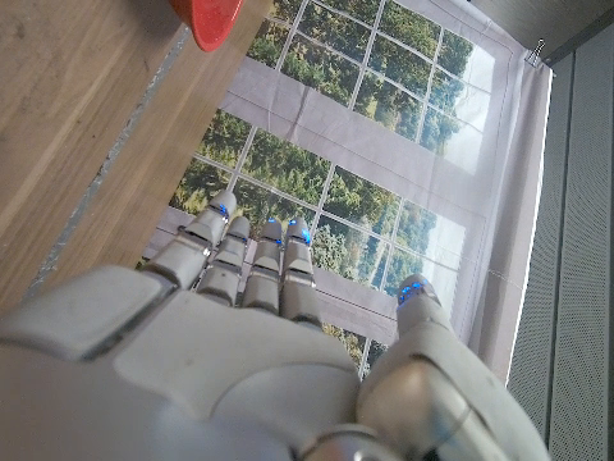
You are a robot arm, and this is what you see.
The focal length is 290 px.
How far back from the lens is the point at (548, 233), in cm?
It's roughly 138.7 cm from the lens.
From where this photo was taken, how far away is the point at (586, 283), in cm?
Close to 115.9 cm.
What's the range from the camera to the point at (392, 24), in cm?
81.4 cm from the camera.
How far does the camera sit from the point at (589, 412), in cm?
Maybe 99.8 cm.
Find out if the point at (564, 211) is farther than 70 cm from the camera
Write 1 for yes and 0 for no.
1
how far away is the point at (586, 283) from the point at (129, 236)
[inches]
I get 63.5 in.
